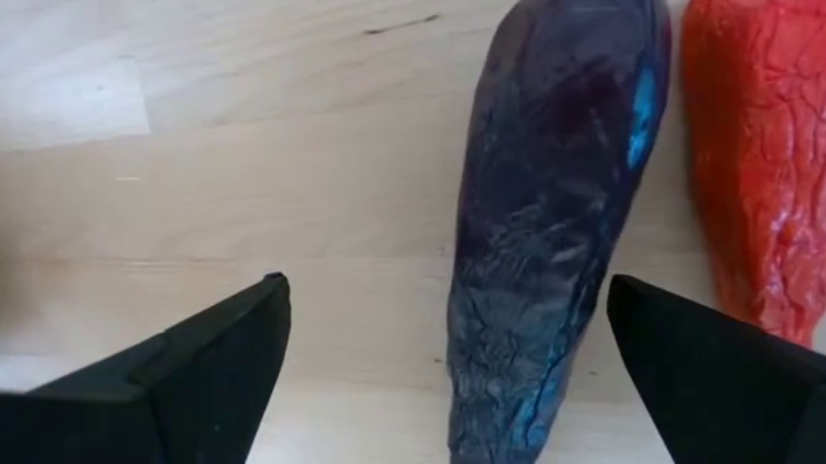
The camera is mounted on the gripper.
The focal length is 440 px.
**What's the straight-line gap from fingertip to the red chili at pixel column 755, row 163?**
around 7 cm

